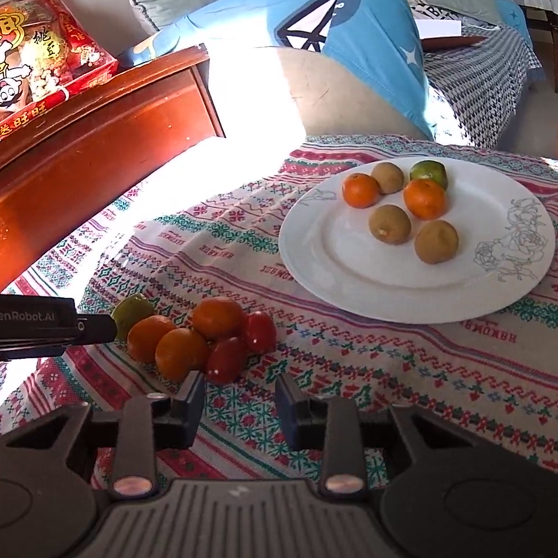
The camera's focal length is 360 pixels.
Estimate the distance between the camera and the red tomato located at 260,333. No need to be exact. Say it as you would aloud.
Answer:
twenty centimetres
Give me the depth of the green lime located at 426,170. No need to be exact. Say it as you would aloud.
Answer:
twenty-four centimetres
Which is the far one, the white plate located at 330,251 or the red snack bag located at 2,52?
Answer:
the red snack bag
